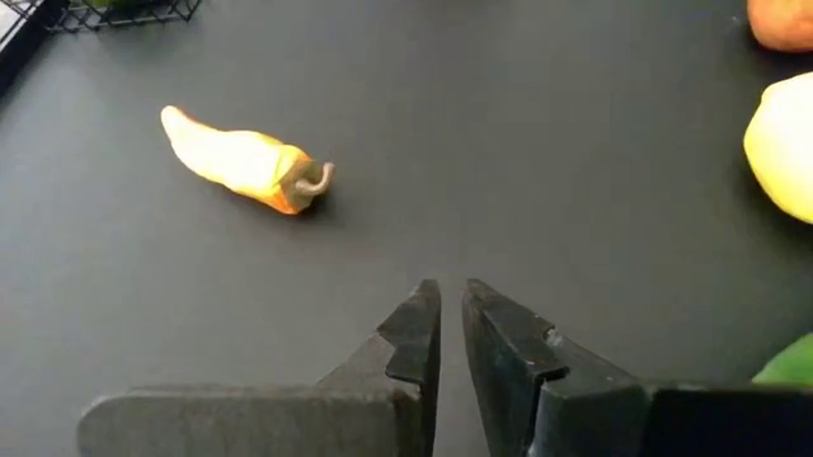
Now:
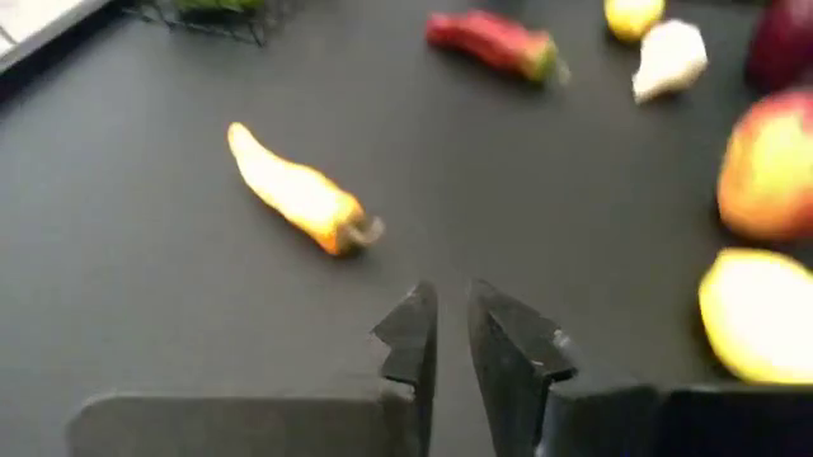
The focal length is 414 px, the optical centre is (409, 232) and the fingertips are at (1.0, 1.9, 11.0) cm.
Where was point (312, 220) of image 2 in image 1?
[255, 185]
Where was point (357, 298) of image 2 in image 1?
[329, 260]
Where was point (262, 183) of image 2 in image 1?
[198, 160]
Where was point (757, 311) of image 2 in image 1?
out of view
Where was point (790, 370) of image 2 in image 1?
out of view
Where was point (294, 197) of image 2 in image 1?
[233, 166]
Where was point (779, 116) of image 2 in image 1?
out of view
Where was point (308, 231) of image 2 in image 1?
[254, 197]
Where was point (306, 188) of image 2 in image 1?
[246, 153]
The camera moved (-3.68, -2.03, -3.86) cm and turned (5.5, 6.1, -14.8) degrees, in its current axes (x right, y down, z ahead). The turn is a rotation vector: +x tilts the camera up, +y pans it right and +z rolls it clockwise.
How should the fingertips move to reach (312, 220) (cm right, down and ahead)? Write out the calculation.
Match in image 1: (255, 185)
Lens distortion: small
With the camera's turn undone = (255, 185) rotated by (-5.5, -6.1, 14.8) degrees = (218, 179)
Parallax in x = 218 − 312 = -94 px
Pixels from centre = 218 − 409 = -191 px
Depth = (focal length × move right − pixels from centre × move ahead) / parallax = (414 × (-3.68) − (-191) × (-3.86)) / (-94) = (-1523.52 − 737.26) / (-94) = -2260.78 / (-94) = 24.1 cm
Right of the camera = (x − centre x) × depth / focal length = (312 − 409) × 24.1 / 414 = -5.6 cm
Down from the camera = (y − centre y) × depth / focal length = (220 − 232) × 24.1 / 414 = -0.7 cm
Offset = (right, down, depth) − fingertips = (-5.6, -0.7, 24.1) − (1.0, 1.9, 11.0) = (-6.6, -2.6, 13.1) cm
Between the fingers? no
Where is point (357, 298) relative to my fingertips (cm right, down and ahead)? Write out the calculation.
Match in image 1: (329, 260)
Lens distortion: small
With the camera's turn undone = (329, 260) rotated by (-5.5, -6.1, 14.8) degrees = (272, 273)
Parallax in x = 272 − 357 = -85 px
Pixels from centre = 272 − 409 = -137 px
Depth = (focal length × move right − pixels from centre × move ahead) / parallax = (414 × (-3.68) − (-137) × (-3.86)) / (-85) = (-1523.52 − 528.82) / (-85) = -2052.34 / (-85) = 24.1 cm
Right of the camera = (x − centre x) × depth / focal length = (357 − 409) × 24.1 / 414 = -3.0 cm
Down from the camera = (y − centre y) × depth / focal length = (298 − 232) × 24.1 / 414 = 3.8 cm
Offset = (right, down, depth) − fingertips = (-3.0, 3.8, 24.1) − (1.0, 1.9, 11.0) = (-4.0, 1.9, 13.1) cm
Between the fingers? no
